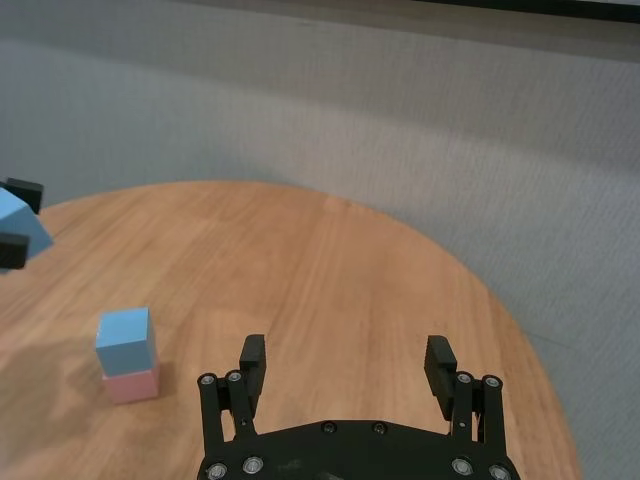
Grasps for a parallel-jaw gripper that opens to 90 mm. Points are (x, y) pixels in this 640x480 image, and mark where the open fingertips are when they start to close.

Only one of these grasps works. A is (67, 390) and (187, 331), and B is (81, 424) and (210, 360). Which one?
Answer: A

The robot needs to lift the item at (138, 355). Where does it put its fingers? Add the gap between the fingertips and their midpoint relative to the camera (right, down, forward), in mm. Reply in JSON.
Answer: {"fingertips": [[92, 363], [173, 351]], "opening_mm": 53, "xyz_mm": [-130, 80, 274]}

